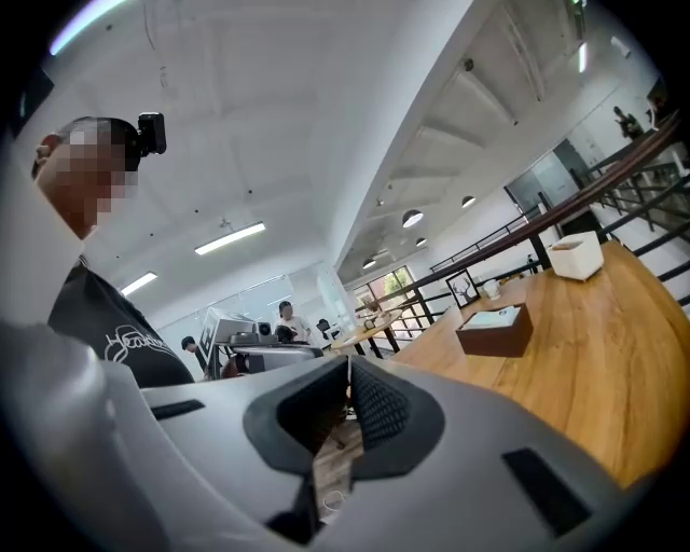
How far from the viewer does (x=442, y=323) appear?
0.834 m

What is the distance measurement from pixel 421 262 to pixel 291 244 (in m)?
5.335

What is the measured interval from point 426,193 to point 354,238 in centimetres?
380.6

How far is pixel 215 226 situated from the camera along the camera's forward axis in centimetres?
281.3

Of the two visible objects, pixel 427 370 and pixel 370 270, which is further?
pixel 370 270

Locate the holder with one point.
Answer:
(496,331)

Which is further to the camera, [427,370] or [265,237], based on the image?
[265,237]

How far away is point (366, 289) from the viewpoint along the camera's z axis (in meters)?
6.206

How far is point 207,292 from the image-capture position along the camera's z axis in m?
3.031

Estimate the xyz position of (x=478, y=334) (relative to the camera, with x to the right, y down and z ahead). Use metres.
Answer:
(0.400, 0.179, 0.403)

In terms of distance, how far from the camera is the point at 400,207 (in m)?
5.019

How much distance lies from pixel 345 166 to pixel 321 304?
2806mm

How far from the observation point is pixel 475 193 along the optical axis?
446.1 centimetres

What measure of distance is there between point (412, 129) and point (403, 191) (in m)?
3.589

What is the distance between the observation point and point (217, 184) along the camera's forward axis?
2182mm

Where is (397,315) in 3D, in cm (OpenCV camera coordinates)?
(58.4, 45.4, 181.8)

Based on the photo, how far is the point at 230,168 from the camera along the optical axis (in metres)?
2.074

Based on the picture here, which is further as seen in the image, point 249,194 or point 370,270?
point 370,270
